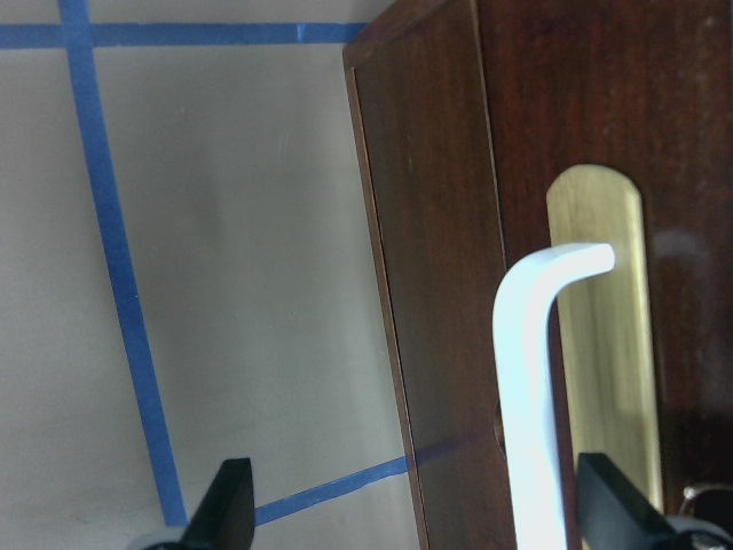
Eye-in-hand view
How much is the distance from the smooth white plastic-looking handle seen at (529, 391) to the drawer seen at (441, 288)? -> It comes to 100 mm.
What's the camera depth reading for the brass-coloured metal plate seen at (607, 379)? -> It's about 146 mm away.
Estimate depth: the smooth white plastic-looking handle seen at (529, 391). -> Looks like 133 mm.
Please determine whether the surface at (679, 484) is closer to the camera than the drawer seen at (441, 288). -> Yes.
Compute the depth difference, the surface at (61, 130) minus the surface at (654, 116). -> I'd say 103 mm.
